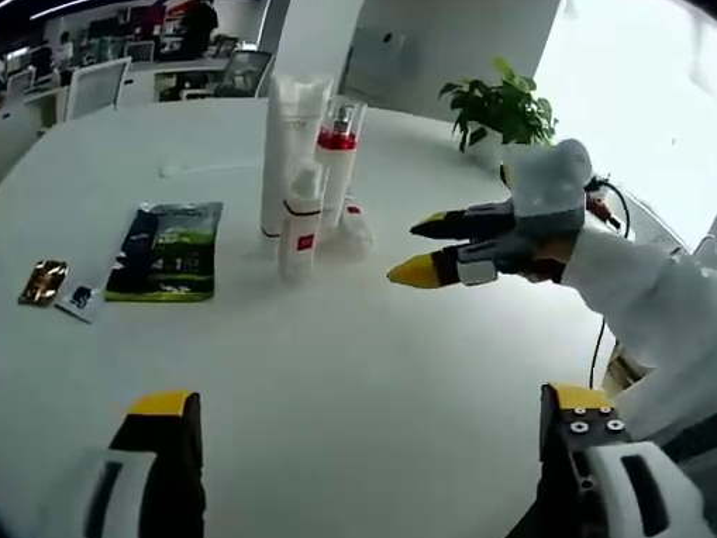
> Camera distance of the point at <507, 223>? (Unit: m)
It's 0.270 m away.
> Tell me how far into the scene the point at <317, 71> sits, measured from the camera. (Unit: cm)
Around 239.1 cm.
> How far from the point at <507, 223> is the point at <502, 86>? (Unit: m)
0.743 m
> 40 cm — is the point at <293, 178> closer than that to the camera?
Yes.
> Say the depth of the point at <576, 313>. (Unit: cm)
Around 36.3 cm.
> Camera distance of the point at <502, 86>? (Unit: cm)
About 71.5 cm from the camera.
